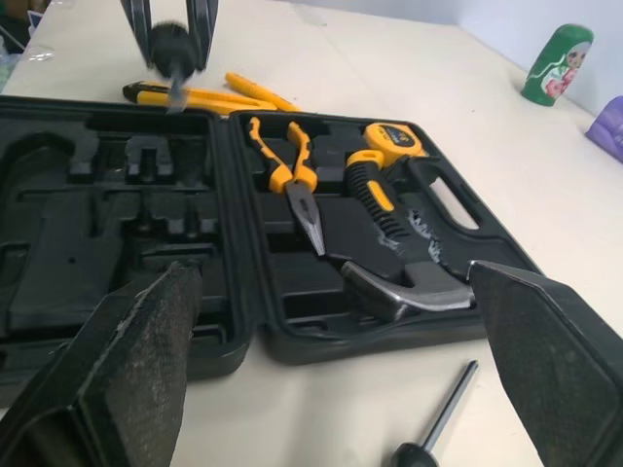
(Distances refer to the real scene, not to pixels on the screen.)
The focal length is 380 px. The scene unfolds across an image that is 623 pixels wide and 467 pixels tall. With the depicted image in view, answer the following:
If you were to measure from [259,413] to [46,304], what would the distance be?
11.2cm

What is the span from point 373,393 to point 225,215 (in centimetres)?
13.2

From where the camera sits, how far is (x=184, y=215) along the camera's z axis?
0.235 metres

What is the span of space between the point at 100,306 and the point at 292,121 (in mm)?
294

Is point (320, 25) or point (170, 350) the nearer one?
point (170, 350)

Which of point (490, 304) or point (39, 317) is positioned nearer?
point (490, 304)

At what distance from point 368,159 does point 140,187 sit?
171 millimetres

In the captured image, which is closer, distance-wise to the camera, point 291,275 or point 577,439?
point 577,439

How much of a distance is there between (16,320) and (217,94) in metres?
0.265

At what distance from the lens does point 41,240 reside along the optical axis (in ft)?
0.661

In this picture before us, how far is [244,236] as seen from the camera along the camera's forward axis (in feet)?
0.738

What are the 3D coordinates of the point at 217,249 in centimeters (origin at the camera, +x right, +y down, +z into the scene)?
(-5.5, 1.0, 22.5)

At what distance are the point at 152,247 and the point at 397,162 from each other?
0.199m

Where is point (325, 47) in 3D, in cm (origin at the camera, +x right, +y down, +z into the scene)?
(2.2, -28.4, 58.0)

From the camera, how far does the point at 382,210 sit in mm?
264

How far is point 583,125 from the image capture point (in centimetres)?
54.4

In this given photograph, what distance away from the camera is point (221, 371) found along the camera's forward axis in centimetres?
17.7

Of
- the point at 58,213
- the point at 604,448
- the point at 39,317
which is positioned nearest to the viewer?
the point at 604,448

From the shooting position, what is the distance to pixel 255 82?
44.1 centimetres

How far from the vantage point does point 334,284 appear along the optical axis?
0.214 m

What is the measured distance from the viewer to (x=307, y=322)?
0.202 meters

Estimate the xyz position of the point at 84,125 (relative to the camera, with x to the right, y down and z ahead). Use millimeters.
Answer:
(-170, -80, 283)

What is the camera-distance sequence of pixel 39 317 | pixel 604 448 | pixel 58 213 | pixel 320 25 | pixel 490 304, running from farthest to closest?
pixel 320 25 > pixel 58 213 > pixel 39 317 > pixel 490 304 > pixel 604 448
